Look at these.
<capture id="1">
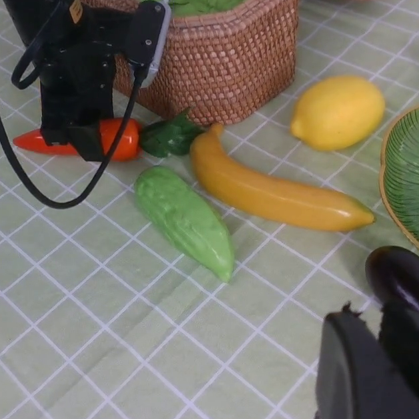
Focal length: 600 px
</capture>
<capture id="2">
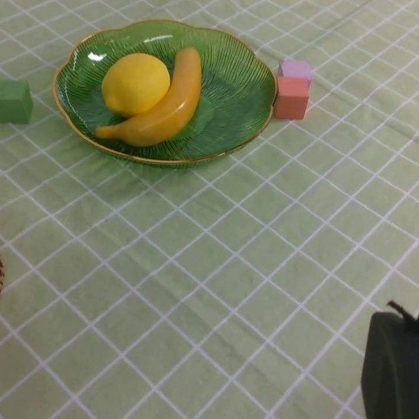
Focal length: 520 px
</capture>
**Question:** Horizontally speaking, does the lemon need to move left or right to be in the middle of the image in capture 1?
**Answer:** left

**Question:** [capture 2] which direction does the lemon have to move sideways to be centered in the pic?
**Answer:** right

